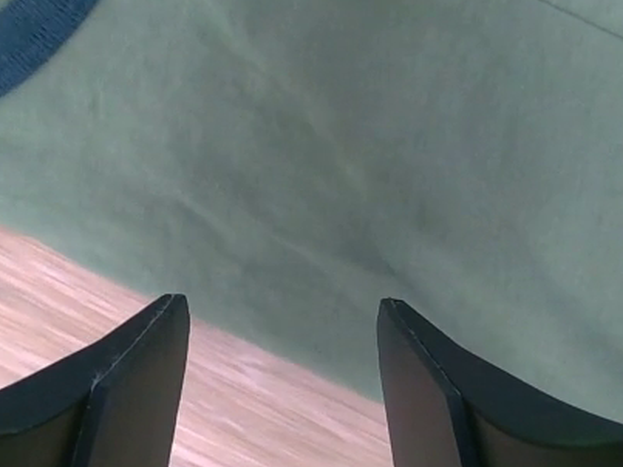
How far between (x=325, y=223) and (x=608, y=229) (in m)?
0.08

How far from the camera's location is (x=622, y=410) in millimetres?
189

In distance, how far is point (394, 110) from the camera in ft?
0.56

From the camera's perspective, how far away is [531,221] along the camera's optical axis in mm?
176

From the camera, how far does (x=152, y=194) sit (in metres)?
0.18

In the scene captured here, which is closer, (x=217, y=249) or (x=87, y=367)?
(x=87, y=367)

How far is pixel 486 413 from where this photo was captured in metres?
0.08

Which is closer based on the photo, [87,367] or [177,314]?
[87,367]

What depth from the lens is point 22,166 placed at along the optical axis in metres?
0.18

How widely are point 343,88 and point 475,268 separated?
0.213ft

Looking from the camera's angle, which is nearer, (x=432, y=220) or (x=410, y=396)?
(x=410, y=396)

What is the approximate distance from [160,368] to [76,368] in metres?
0.03

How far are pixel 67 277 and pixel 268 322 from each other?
0.07m

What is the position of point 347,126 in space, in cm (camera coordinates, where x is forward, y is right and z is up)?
(17.3, 1.0, 3.0)

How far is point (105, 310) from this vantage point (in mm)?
191

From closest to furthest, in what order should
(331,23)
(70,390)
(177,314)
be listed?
(70,390) < (177,314) < (331,23)

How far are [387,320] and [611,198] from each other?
0.276ft

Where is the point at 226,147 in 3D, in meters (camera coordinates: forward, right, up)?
(0.177, -0.025, 0.025)

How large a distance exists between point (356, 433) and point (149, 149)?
11.1 centimetres

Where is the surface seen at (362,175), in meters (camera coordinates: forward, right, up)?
(0.176, 0.015, 0.017)

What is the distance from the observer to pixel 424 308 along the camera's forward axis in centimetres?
18.4

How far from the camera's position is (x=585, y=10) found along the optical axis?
0.534 ft

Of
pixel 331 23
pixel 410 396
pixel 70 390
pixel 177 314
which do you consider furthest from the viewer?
pixel 331 23
